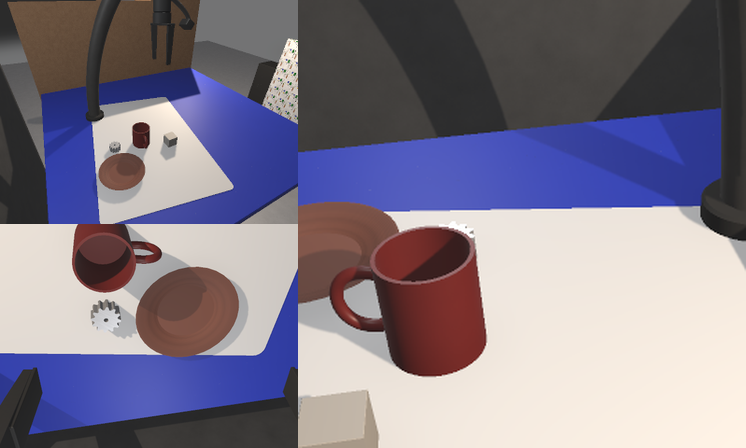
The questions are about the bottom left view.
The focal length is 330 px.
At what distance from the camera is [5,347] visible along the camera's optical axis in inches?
20.73

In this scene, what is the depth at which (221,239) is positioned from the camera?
47.5 centimetres

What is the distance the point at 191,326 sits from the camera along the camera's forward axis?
550mm

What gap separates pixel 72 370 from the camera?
57.5 cm

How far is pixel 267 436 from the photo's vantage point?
2.592ft

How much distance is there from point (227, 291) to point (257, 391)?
0.27 meters

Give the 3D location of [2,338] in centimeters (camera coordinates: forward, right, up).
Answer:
(51.7, -22.6, -0.4)

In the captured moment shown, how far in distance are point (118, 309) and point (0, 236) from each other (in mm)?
184

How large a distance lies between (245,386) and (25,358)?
1.365 feet

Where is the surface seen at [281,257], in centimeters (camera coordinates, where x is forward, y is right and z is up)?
(50.5, 19.9, 11.8)

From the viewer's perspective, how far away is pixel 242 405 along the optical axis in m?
0.87

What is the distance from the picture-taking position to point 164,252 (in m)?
0.47

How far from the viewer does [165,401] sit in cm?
65.6

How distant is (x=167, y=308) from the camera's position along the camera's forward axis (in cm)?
52.3

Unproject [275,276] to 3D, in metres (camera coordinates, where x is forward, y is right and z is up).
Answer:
(0.524, 0.198, 0.092)
